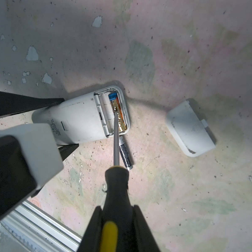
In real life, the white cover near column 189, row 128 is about 5.3 cm long.
